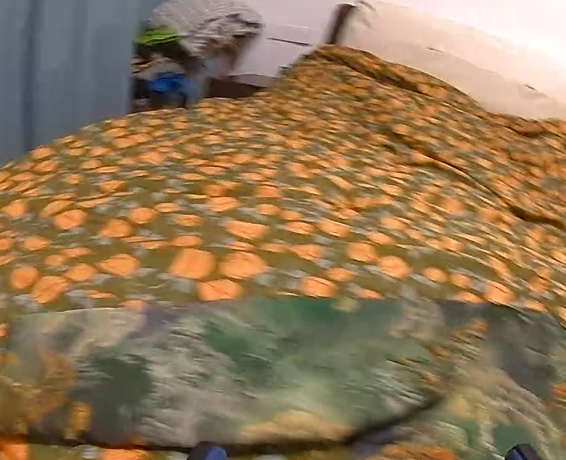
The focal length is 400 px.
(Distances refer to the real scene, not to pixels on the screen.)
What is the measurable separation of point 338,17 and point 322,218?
1.478m

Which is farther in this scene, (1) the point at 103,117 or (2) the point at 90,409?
(1) the point at 103,117

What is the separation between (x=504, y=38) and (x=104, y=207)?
5.471 ft

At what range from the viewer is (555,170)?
3.808 feet

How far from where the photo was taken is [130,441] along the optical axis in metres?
0.264

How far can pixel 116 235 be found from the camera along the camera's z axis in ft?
1.755

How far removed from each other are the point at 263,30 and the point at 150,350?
6.851 ft

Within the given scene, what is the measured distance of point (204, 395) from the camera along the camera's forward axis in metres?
0.296

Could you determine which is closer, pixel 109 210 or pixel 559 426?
pixel 559 426

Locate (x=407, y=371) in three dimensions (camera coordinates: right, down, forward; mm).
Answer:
(115, 130, 339)

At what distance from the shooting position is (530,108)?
1.342m

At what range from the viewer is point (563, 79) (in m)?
1.279

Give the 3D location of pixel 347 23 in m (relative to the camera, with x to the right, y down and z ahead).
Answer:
(0.239, -0.981, 1.682)

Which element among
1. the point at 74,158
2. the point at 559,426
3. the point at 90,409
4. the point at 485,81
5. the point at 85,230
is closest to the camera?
the point at 90,409

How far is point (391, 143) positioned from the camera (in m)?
1.157

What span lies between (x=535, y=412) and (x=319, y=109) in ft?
3.989

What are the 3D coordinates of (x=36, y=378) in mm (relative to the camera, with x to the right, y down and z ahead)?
(-223, 109, 286)

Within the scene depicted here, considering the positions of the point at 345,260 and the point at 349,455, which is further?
the point at 345,260

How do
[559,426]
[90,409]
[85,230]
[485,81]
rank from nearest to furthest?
[90,409] < [559,426] < [85,230] < [485,81]

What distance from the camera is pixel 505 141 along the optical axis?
4.130ft

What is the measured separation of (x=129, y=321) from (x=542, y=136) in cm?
148.0

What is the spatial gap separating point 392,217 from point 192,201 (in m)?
0.353

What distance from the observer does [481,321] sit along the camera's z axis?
1.402ft
